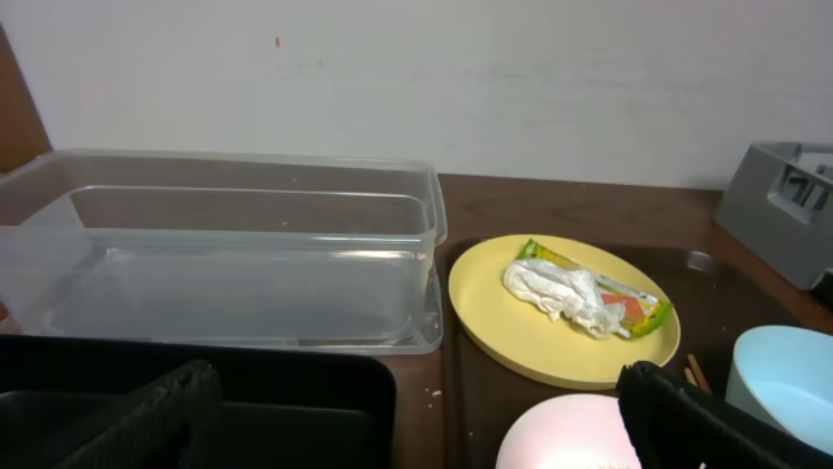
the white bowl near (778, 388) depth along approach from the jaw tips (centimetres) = 15
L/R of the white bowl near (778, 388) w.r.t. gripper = right
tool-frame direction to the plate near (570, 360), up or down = down
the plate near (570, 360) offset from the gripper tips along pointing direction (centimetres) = 17
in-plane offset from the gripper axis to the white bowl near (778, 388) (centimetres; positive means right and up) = [26, -16]
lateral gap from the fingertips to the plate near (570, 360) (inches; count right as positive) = 4
